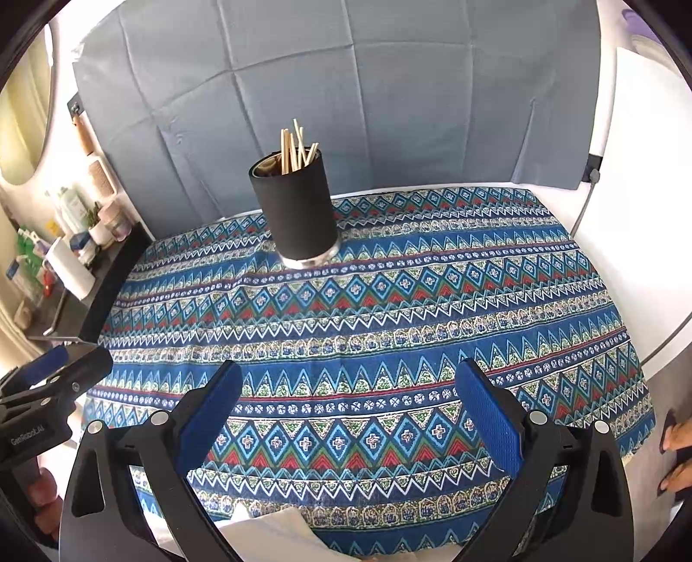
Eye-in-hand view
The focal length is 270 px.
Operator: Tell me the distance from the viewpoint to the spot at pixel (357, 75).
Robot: 34.5 cm
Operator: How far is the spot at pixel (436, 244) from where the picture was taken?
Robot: 42.8 cm
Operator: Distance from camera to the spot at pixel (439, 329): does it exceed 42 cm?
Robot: No
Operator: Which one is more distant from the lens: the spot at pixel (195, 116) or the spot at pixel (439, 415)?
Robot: The spot at pixel (195, 116)
